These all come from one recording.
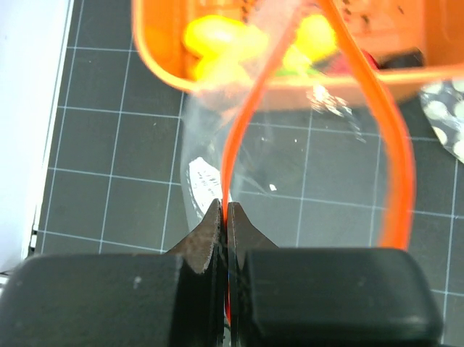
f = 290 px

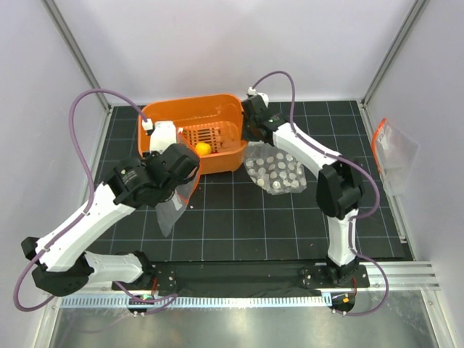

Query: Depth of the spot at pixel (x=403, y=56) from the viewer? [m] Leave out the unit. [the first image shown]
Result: 0.395
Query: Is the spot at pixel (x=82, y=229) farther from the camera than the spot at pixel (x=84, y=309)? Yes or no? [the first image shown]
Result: yes
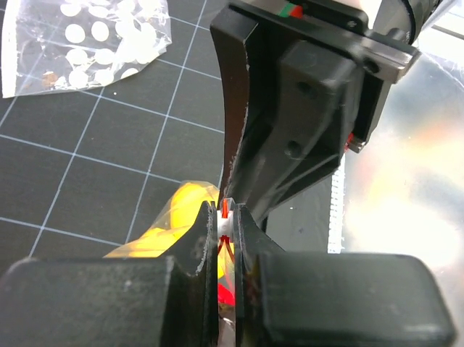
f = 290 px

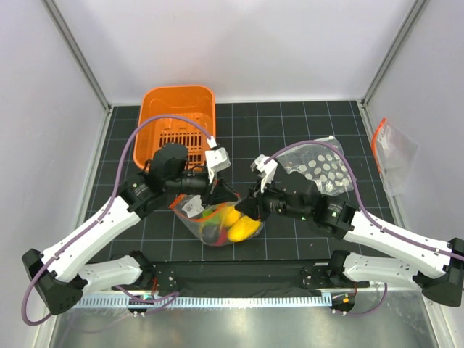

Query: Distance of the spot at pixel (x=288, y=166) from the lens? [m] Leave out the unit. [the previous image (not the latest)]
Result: 0.139
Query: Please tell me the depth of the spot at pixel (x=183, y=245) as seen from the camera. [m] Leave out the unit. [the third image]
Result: 0.088
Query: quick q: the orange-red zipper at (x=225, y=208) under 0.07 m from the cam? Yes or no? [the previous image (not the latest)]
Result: no
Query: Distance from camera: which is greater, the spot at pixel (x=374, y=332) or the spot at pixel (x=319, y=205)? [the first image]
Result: spot at pixel (x=319, y=205)
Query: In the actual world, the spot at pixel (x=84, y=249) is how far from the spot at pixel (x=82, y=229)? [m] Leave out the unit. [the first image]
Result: 0.032
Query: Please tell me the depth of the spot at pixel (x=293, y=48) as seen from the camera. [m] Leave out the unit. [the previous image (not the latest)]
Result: 0.099
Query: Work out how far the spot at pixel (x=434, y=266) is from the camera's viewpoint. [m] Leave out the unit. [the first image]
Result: 0.401
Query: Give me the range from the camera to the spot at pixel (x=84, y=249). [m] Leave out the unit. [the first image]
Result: 0.467
